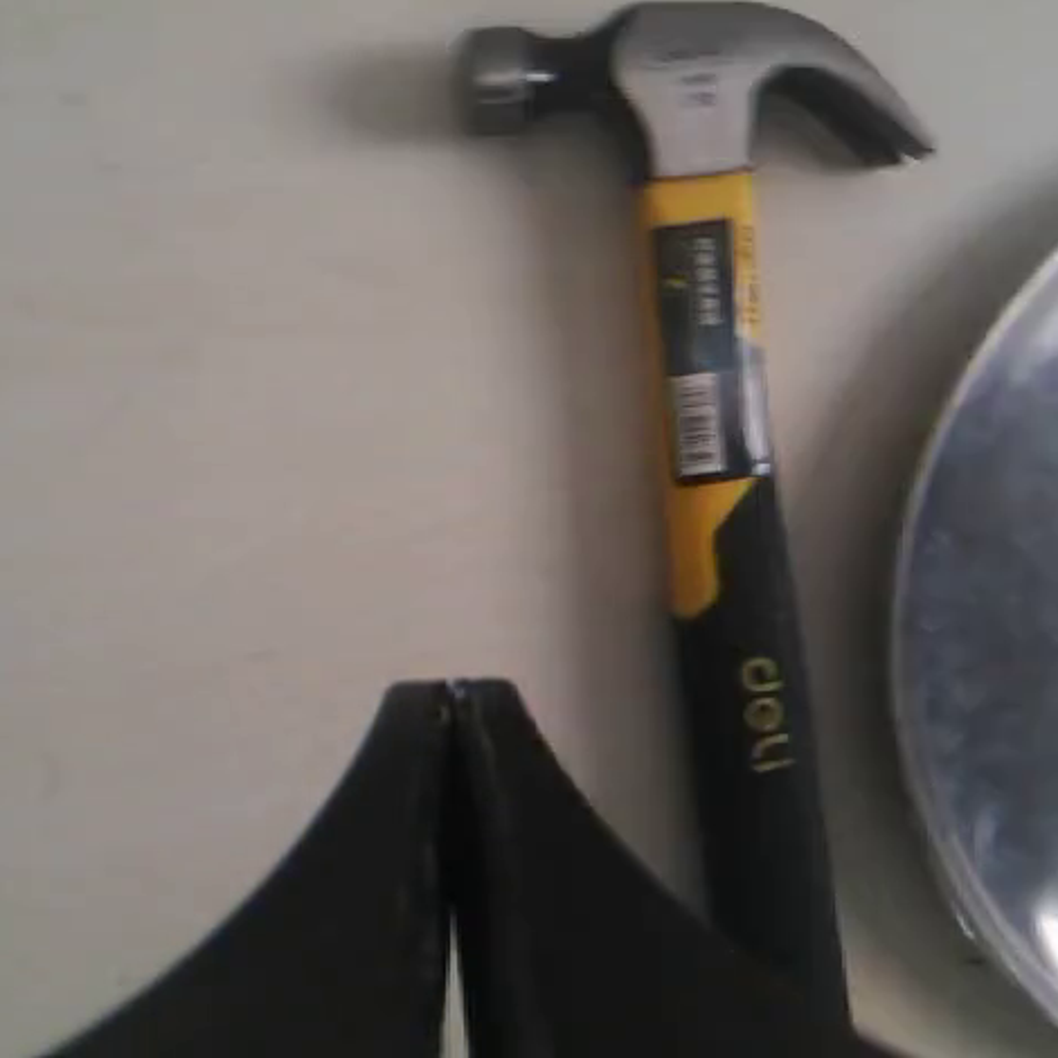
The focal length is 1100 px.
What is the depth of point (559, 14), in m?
0.276
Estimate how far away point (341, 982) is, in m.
0.065
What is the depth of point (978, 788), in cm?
29.2
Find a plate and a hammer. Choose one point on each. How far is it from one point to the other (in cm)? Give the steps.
Plate: pixel (1054, 656), depth ~ 29.4 cm
Hammer: pixel (728, 428), depth ~ 25.5 cm
Offset in the image plane ~ 11.2 cm
Depth offset = 29.4 - 25.5 = 3.9 cm
Distance = sqrt(offset in the image plane**2 + depth offset**2) = sqrt(11.2**2 + 3.9**2) = 11.9 cm
